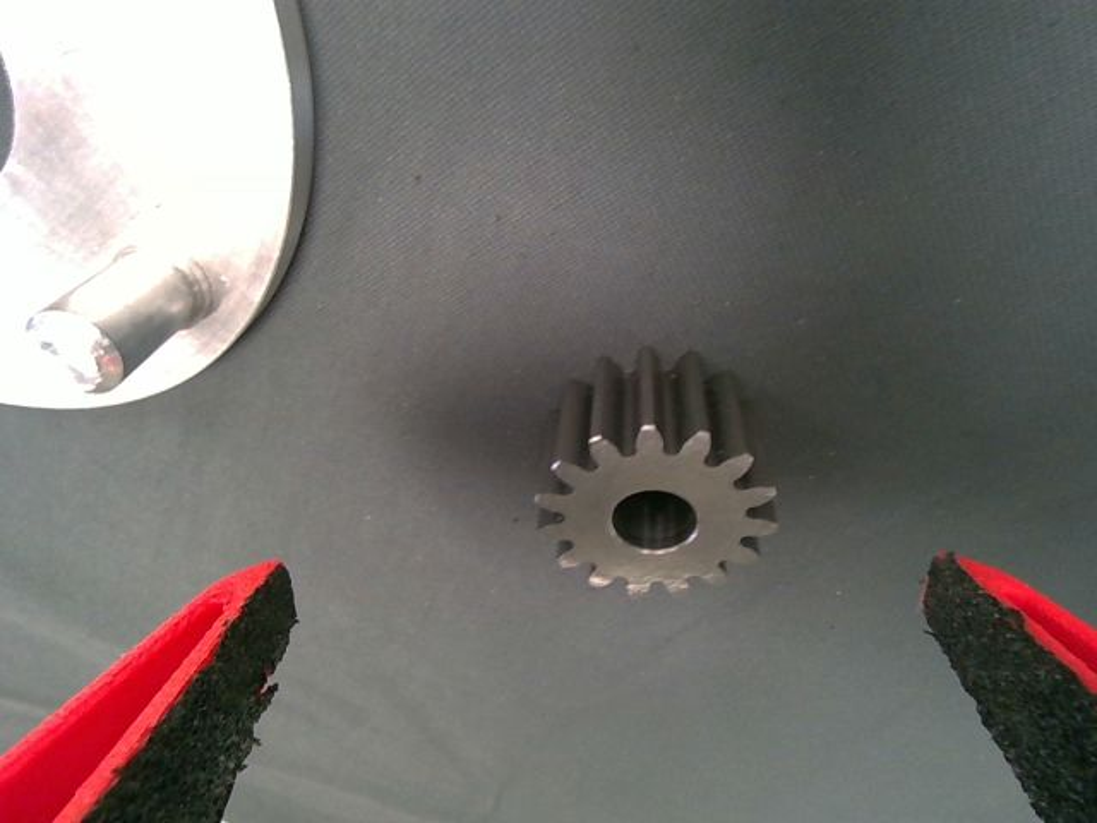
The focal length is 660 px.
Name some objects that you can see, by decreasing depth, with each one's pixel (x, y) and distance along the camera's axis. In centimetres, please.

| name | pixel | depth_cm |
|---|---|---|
| metal gear | [650, 465] | 11.1 |
| round metal plate | [167, 131] | 10.5 |

